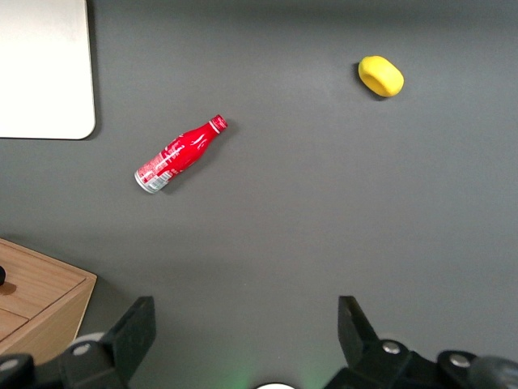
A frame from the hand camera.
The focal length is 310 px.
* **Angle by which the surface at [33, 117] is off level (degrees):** 1°
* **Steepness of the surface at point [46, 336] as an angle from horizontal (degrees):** 85°
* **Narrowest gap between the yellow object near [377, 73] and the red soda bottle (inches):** 10 inches
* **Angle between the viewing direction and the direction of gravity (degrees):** 10°
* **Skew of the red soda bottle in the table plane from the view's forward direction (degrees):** 53°
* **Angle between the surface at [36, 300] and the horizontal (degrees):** 82°
